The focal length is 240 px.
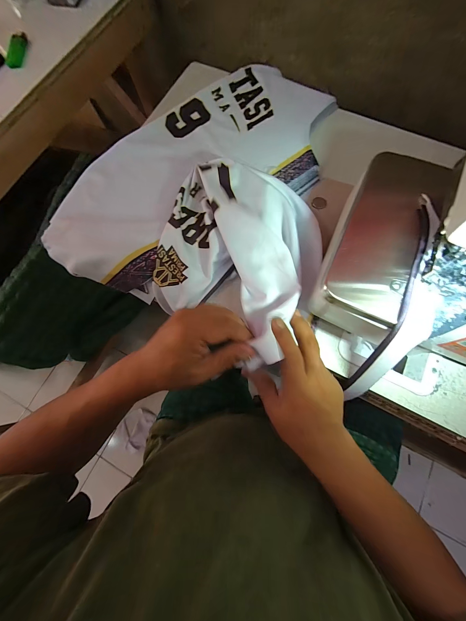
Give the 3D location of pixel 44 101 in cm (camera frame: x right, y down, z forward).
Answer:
(-35.6, -39.5, 44.9)

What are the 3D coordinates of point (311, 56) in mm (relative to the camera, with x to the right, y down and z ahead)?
(162, -524, 491)

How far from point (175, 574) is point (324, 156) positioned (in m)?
0.57

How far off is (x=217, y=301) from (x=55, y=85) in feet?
1.73

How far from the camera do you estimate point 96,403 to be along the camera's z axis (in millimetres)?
257

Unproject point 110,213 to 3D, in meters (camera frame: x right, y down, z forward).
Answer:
(-0.206, -0.164, 0.401)

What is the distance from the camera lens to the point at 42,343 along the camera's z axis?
943 millimetres

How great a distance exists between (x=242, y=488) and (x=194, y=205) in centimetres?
39.0

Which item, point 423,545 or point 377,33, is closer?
point 423,545

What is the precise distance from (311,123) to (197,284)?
37.5 cm

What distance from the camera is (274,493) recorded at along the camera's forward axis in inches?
10.01

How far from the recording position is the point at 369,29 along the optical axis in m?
0.43

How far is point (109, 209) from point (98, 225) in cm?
3.5

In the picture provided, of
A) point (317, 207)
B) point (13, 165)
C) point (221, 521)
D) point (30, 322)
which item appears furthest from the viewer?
point (30, 322)

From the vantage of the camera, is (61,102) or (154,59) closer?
(61,102)

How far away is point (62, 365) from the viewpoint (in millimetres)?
1123

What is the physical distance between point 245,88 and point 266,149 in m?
0.15

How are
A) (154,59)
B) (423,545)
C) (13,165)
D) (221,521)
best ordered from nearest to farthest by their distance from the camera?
(221,521) → (423,545) → (13,165) → (154,59)

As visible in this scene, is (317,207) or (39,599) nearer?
(39,599)

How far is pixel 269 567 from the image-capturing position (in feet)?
0.60

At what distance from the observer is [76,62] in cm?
46.3

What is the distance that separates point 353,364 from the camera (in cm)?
33.2

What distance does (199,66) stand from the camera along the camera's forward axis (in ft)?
1.68
